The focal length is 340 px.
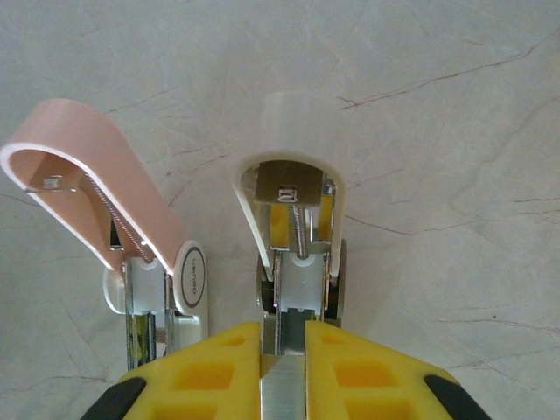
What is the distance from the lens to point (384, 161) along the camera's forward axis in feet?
0.41

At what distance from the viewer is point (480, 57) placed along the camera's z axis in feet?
0.39

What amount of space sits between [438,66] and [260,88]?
0.07 meters

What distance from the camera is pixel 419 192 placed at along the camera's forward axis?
122mm

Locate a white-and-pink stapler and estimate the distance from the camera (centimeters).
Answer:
(122, 174), 8.3 centimeters

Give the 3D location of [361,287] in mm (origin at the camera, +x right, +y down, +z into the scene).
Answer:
(31, 28, 125)

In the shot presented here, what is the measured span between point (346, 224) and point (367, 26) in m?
0.07

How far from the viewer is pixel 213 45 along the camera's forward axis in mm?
133

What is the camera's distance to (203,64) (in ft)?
0.44

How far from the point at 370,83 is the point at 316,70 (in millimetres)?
20

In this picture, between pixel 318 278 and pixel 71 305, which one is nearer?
pixel 318 278

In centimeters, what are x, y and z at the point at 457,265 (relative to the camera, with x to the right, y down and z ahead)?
(6.4, 1.9, 12.0)

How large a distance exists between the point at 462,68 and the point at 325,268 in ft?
0.28

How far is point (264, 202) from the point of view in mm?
70

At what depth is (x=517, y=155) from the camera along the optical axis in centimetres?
11.7

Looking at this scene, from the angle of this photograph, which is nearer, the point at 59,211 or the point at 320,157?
the point at 320,157

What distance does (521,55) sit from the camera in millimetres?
117

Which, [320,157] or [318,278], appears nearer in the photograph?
[320,157]
